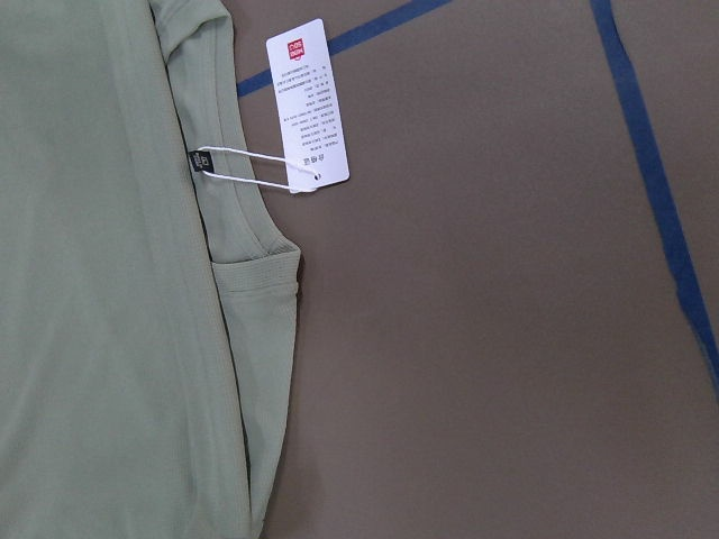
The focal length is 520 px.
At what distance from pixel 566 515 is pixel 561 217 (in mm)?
150

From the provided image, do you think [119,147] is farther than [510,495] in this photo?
Yes

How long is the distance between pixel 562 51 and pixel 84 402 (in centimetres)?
38.2

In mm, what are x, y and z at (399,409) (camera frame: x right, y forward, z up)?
(22, 293, -80)

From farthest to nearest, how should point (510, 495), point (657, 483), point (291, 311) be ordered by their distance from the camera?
point (291, 311) → point (510, 495) → point (657, 483)

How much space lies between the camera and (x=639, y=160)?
0.823 feet

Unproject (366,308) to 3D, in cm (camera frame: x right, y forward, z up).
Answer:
(0.3, 30.1, -2.3)

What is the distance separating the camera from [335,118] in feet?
1.013

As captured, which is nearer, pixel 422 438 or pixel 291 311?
pixel 422 438

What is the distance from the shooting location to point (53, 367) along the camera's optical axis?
0.383m

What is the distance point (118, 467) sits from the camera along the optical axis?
36.2 centimetres

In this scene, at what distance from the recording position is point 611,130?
25.5cm

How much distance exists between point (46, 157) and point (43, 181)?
0.018 m

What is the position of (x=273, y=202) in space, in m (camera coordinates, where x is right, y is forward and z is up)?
(-0.055, 0.324, 0.041)

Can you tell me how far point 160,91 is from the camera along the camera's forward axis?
0.344 meters

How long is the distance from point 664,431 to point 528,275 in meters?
0.096

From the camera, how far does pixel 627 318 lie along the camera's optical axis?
25.2 cm

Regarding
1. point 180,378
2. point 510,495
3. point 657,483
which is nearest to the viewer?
point 657,483

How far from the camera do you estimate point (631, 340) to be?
25.1 cm

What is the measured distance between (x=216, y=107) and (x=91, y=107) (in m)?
0.104

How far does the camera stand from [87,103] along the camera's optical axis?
1.223 feet

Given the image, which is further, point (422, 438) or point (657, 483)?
point (422, 438)

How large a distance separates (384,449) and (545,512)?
89mm
